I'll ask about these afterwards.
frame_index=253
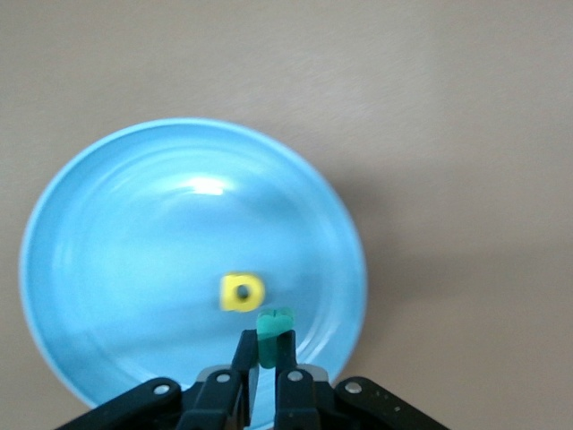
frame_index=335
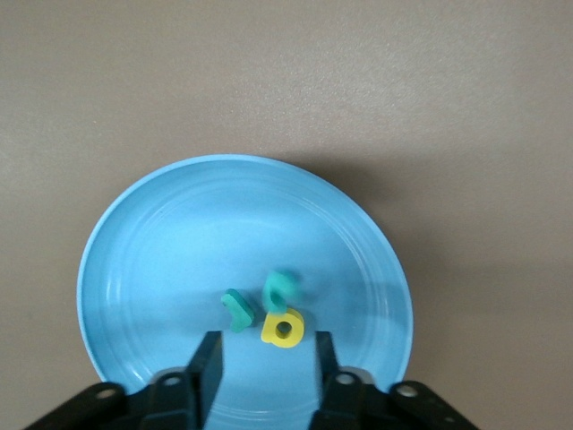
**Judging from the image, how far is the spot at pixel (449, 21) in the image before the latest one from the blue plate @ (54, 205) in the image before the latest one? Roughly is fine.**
It's about 251 mm.

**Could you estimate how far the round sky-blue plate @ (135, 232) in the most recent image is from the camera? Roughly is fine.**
208 mm.

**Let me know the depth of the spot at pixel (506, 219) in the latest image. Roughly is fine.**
Roughly 197 mm from the viewpoint.

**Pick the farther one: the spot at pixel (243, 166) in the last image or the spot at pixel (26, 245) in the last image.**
My answer is the spot at pixel (26, 245) in the last image.

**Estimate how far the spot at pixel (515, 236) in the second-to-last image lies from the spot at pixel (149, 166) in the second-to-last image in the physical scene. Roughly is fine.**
~233 mm

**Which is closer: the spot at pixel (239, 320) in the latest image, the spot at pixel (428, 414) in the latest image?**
The spot at pixel (428, 414) in the latest image sits closer.

